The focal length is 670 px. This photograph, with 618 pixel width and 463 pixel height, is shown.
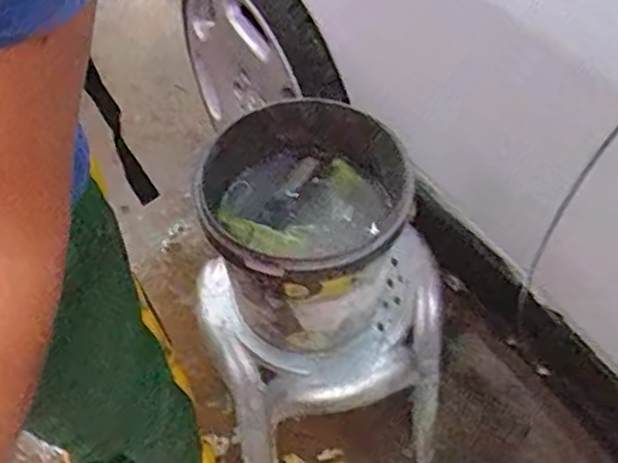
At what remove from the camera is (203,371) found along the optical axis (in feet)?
4.226

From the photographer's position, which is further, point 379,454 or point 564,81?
point 379,454

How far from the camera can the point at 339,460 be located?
3.822 ft

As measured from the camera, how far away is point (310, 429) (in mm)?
1182

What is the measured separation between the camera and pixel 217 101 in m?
1.409

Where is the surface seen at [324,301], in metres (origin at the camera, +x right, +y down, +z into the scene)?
(0.016, 0.074, 0.704)

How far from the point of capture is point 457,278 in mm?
997

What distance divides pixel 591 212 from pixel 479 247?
164 mm

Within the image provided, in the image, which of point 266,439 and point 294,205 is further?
point 266,439

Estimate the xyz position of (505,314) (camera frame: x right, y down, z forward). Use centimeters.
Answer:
(27.4, 11.7, 94.1)

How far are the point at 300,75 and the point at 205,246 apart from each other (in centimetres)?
49.6

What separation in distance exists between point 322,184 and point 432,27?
0.750 feet

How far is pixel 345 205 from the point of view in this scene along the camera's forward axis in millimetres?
795

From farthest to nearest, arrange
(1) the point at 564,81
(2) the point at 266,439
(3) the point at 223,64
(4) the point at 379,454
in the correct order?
(3) the point at 223,64, (4) the point at 379,454, (2) the point at 266,439, (1) the point at 564,81

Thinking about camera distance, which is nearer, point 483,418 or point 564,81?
point 564,81

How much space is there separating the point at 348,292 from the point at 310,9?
1.481ft

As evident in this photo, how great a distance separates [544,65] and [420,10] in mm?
168

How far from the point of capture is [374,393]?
2.714 ft

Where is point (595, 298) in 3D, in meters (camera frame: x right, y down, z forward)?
(0.317, 0.074, 0.749)

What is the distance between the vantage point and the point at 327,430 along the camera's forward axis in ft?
3.890

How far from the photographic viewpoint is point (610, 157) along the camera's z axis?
0.719 metres

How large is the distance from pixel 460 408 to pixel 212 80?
813 millimetres

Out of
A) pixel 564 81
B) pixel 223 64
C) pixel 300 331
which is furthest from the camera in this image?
pixel 223 64
